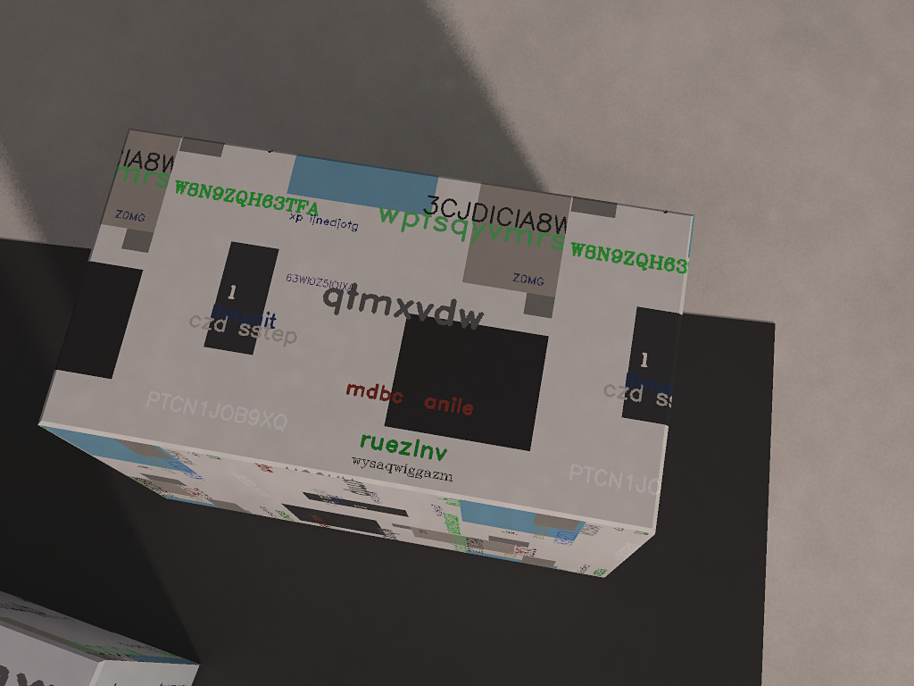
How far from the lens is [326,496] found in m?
0.229

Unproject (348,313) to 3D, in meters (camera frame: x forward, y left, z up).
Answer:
(0.211, 0.022, 0.006)

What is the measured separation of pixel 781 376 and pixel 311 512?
0.136 m

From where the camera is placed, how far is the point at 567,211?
0.217 m

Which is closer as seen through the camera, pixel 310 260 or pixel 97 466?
pixel 310 260

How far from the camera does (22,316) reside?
309 mm

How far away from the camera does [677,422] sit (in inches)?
11.58

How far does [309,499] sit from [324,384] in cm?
4.3

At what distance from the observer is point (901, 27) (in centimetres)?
33.1

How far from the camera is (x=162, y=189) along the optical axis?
0.724 ft

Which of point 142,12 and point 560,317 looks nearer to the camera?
point 560,317

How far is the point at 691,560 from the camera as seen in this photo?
283mm

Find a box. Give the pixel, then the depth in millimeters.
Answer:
(378, 350), 209 millimeters

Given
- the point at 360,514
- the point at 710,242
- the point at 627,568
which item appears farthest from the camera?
the point at 710,242

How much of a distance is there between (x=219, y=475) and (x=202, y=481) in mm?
17

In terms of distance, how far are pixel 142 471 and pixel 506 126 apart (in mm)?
152

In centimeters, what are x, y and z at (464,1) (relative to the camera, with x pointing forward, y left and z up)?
(33.8, -0.2, 10.9)

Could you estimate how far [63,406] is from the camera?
0.679 ft
